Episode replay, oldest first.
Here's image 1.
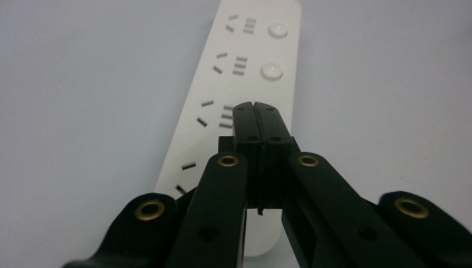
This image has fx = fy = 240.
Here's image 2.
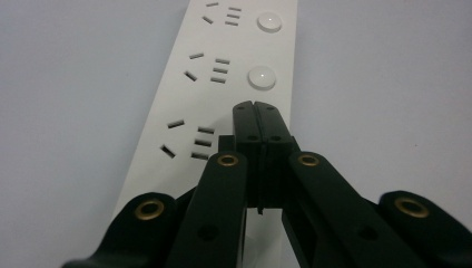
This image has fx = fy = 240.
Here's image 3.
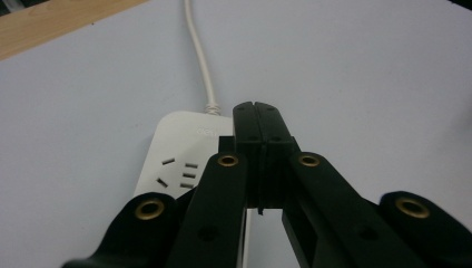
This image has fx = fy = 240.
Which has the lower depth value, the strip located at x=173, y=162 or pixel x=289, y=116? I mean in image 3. the strip located at x=173, y=162
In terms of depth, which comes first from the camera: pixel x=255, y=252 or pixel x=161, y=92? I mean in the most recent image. pixel x=255, y=252
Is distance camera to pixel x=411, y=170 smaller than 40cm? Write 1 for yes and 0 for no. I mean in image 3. 1
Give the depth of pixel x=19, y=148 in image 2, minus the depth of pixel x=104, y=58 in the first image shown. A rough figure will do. -8cm
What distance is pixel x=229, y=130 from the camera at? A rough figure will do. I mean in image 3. 16cm
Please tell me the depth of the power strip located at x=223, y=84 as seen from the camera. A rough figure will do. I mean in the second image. 13cm
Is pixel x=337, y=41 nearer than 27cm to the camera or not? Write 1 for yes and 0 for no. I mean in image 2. 1
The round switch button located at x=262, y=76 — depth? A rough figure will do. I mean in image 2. 13cm
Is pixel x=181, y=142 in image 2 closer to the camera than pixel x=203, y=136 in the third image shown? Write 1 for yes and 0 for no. 1
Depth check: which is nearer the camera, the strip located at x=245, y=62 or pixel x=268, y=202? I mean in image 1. pixel x=268, y=202
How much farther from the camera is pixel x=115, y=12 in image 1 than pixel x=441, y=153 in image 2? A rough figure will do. 9cm
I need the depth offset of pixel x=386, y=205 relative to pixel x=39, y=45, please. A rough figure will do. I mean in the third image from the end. -16cm
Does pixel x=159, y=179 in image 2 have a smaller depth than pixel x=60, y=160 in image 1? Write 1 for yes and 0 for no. 1
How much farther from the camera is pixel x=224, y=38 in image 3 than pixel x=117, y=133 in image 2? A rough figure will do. 12cm
